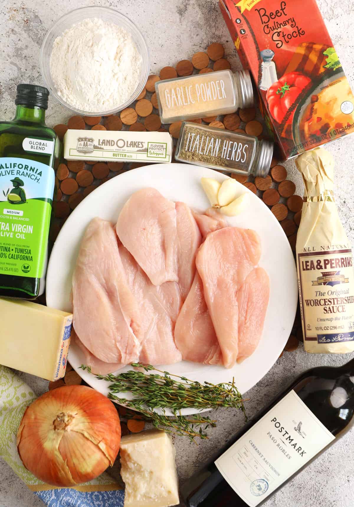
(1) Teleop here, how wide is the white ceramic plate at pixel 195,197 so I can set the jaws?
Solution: I'd estimate 10.6 inches.
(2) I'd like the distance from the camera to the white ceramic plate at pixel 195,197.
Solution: Maybe 22.3 inches.
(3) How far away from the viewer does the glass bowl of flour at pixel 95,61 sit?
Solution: I'd say 20.5 inches.
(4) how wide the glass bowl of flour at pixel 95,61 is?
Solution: My estimate is 4.6 inches.
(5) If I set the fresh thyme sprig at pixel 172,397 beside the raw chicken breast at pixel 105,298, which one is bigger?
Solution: That's the fresh thyme sprig.
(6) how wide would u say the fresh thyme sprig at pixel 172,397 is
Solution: Best guess: 2.3 inches.
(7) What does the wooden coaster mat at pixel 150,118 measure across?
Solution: It measures about 10.0 inches.
